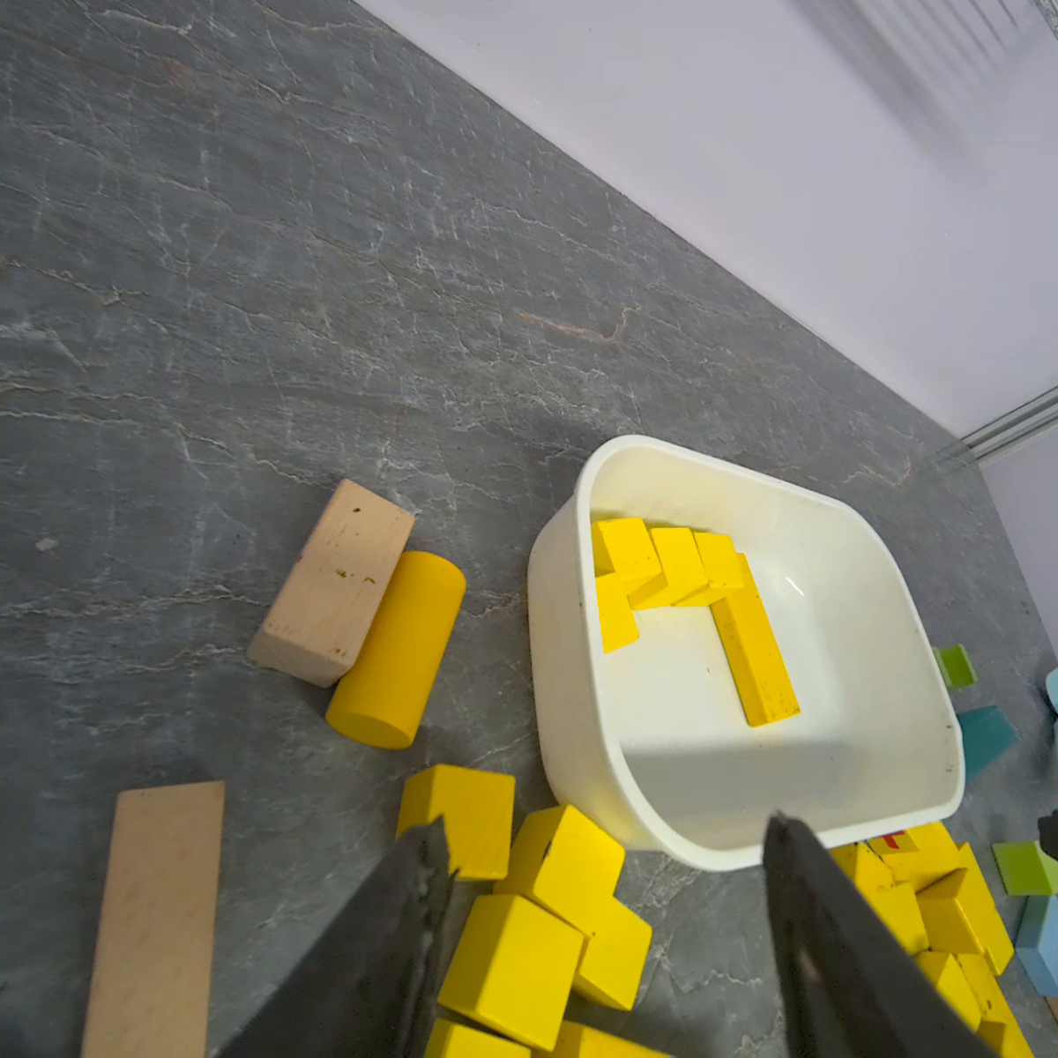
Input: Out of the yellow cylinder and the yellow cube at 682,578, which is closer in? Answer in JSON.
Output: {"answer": "yellow cylinder"}
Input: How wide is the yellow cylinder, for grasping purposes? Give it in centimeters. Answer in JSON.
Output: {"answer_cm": 2.6}
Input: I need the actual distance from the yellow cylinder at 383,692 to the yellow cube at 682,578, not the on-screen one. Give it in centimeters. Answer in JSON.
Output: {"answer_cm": 15.9}
